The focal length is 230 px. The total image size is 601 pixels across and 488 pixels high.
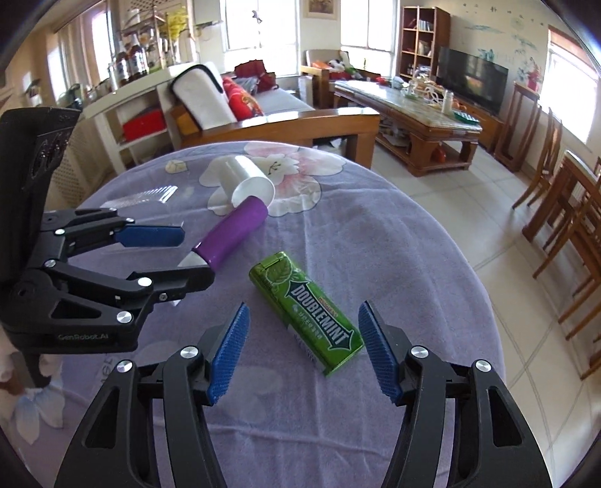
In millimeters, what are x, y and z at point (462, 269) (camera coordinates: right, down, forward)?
(129, 14, 153)

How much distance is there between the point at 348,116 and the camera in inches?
32.31

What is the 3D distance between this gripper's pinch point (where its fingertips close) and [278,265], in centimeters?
3.5

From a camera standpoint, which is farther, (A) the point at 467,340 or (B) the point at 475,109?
(B) the point at 475,109

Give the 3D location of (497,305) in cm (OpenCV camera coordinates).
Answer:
(99.9, 27.0, 84.7)

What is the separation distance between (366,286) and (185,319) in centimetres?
12.5

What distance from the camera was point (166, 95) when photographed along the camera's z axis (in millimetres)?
685

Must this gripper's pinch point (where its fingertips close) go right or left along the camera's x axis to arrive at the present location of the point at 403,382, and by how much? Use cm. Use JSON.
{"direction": "right", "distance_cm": 3.3}

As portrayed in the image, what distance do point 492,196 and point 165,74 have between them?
2.299m

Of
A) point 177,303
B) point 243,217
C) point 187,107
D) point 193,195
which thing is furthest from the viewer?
point 187,107

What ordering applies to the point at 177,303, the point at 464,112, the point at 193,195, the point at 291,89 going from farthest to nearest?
the point at 291,89, the point at 464,112, the point at 193,195, the point at 177,303

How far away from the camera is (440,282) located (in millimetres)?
148

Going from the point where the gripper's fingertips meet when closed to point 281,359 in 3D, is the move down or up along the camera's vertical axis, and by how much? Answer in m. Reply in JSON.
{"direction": "down", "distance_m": 0.026}

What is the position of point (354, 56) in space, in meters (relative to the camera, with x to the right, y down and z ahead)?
(0.835, -3.020, 2.572)

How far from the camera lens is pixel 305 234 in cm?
18.5

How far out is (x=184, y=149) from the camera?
29.0cm

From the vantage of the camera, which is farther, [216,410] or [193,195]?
[193,195]

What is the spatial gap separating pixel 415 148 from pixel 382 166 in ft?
0.980

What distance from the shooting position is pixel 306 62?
8.367 ft

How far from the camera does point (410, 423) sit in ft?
0.148

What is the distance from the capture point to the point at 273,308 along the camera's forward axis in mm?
146

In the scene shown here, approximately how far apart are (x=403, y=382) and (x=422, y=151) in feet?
5.608

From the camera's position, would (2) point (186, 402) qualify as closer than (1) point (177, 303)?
Yes

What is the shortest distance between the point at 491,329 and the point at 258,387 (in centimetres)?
16.3

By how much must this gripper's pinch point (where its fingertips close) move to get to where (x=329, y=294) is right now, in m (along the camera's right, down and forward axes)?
(0.018, -0.009, 0.021)

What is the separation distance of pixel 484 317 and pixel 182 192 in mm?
307

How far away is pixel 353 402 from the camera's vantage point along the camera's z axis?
10.6 cm
